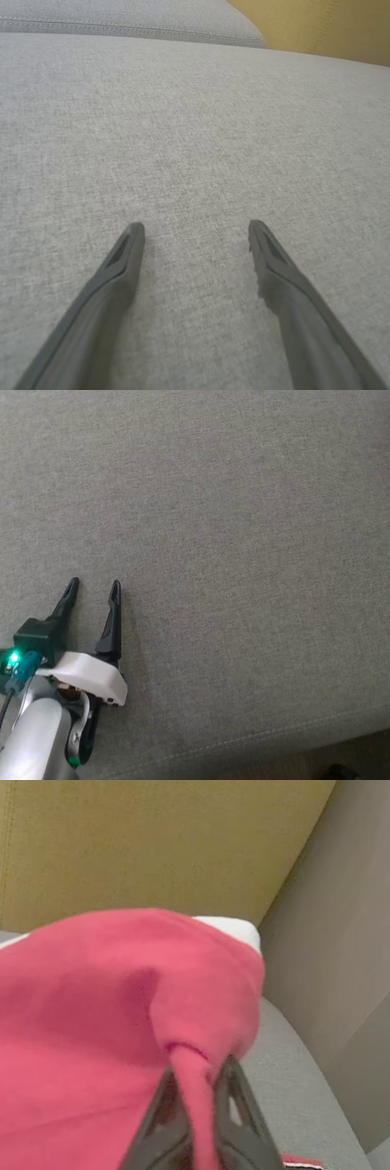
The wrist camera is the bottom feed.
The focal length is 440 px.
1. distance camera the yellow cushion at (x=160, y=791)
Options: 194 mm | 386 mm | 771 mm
386 mm
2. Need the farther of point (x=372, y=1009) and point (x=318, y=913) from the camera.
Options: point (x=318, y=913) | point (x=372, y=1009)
point (x=318, y=913)
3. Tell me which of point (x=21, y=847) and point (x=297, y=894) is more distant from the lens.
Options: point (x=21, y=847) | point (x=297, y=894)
point (x=297, y=894)
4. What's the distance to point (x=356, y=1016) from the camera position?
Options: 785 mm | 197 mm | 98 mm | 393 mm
393 mm
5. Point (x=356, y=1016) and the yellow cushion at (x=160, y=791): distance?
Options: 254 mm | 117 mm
254 mm
